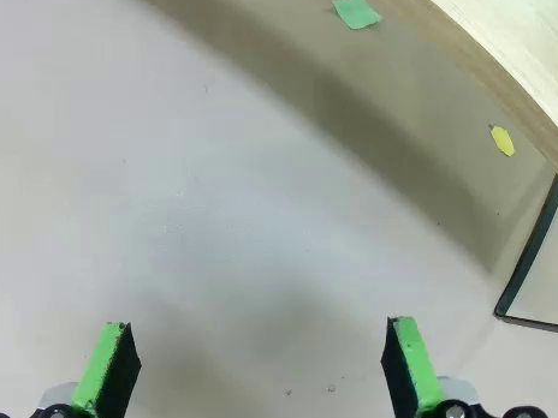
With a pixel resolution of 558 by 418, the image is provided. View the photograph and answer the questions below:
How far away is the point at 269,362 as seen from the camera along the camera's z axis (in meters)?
0.240

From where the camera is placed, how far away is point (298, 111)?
256 mm

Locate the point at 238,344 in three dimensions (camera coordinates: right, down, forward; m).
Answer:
(-0.022, 0.077, 0.238)

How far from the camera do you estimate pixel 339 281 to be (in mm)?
251

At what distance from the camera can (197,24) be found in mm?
250

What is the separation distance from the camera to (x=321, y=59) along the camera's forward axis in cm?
26.2

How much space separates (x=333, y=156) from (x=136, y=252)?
12.8 cm

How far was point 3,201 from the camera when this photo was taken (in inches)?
8.65

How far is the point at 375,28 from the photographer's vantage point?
0.272 m

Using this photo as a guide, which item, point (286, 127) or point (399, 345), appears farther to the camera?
point (286, 127)

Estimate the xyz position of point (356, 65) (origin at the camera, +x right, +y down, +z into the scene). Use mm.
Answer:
(51, -92, 266)

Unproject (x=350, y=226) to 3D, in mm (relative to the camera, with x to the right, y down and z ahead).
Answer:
(43, 10, 256)

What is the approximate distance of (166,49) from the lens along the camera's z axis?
245 mm

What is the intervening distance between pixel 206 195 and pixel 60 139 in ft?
0.306

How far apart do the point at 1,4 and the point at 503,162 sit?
1.203ft

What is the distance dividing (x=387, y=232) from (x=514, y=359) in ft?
0.467

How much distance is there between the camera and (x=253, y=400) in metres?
0.236

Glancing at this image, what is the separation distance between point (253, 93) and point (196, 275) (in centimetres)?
11.2

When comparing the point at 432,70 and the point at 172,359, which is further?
the point at 432,70

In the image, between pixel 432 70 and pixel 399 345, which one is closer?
pixel 399 345

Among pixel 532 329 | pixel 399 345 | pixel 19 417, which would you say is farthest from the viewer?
pixel 532 329

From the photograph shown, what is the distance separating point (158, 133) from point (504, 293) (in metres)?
0.251

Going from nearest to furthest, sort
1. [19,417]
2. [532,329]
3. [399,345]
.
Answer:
1. [399,345]
2. [19,417]
3. [532,329]
